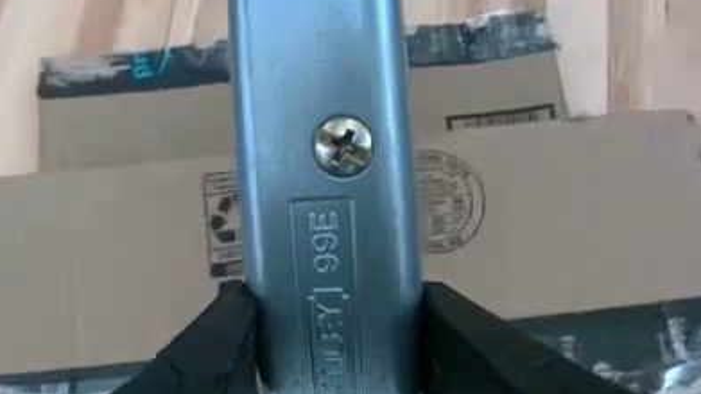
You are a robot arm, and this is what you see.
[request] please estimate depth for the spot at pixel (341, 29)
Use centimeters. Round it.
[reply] About 9 cm.
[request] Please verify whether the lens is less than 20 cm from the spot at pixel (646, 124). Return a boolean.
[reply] False
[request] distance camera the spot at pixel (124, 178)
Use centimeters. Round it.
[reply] About 28 cm.
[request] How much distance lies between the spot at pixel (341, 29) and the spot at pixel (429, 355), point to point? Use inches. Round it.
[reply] About 2 in.
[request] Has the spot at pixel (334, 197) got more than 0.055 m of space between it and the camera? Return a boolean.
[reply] True
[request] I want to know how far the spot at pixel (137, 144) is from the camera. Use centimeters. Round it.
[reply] About 39 cm.
